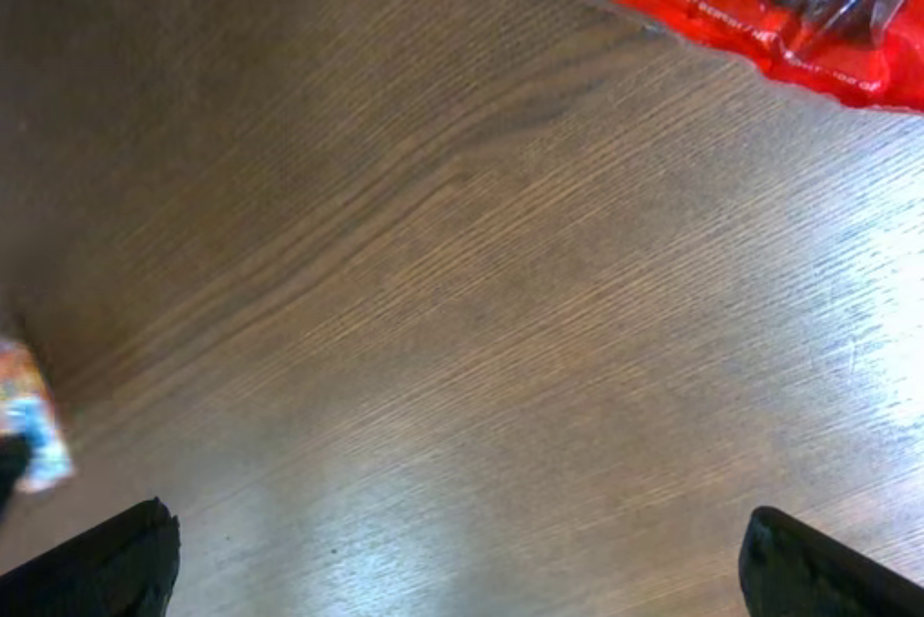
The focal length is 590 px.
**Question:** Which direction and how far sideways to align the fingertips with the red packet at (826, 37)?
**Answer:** 3.6 inches to the right

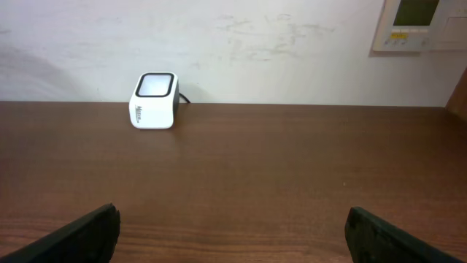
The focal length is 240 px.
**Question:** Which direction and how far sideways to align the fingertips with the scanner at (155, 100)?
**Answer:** 6.1 inches to the left

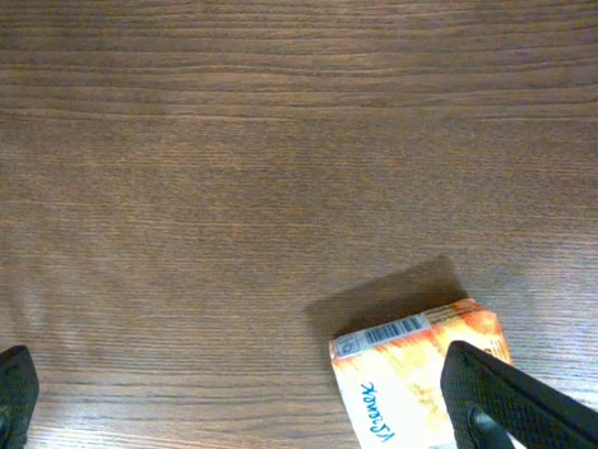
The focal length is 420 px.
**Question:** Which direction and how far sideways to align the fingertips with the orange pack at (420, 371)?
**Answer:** 3.2 inches to the right

